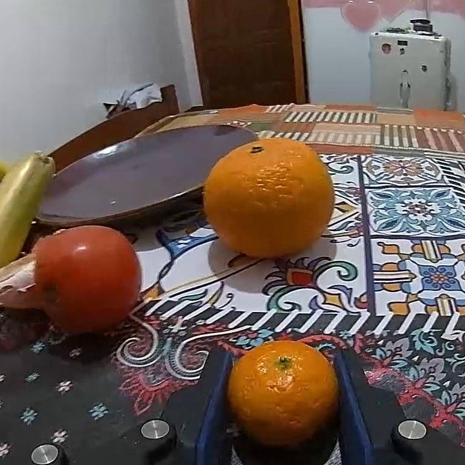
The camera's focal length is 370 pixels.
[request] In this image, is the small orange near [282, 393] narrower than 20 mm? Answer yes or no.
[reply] No.
